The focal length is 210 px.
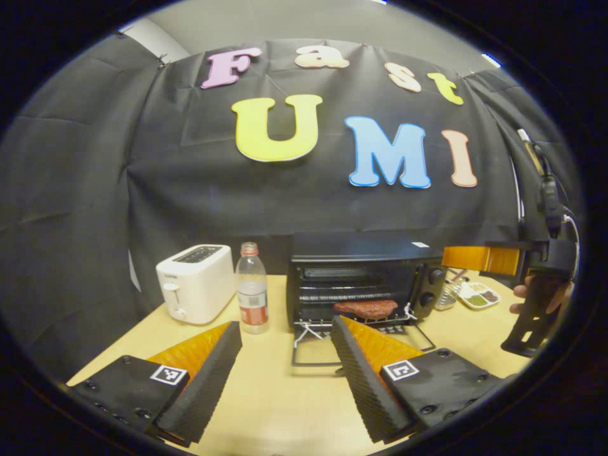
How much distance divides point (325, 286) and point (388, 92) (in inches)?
37.64

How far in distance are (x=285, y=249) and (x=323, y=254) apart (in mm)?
367

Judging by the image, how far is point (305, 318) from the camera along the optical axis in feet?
1.364

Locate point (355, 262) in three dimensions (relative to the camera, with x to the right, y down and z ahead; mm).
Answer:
(97, 72, 363)

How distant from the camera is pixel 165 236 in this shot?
690mm

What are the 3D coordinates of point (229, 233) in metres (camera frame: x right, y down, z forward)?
(-0.274, 0.022, 0.711)

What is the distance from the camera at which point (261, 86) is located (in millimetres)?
659

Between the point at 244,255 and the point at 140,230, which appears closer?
the point at 244,255

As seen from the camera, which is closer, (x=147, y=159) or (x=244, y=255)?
(x=244, y=255)

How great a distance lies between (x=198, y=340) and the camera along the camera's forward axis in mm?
95

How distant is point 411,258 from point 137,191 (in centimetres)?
98.0

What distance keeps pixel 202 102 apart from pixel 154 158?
35.4 centimetres

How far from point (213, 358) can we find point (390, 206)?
2.552 ft

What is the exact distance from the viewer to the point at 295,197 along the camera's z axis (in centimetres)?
70.6

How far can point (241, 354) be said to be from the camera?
0.318 metres

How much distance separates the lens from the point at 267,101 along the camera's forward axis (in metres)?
0.658

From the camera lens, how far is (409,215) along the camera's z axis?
0.739m

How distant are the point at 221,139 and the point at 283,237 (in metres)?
0.488

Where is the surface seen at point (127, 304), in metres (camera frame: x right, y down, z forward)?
(-0.724, 0.367, 0.545)

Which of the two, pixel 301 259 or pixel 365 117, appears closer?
pixel 301 259

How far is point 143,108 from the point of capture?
57.6cm
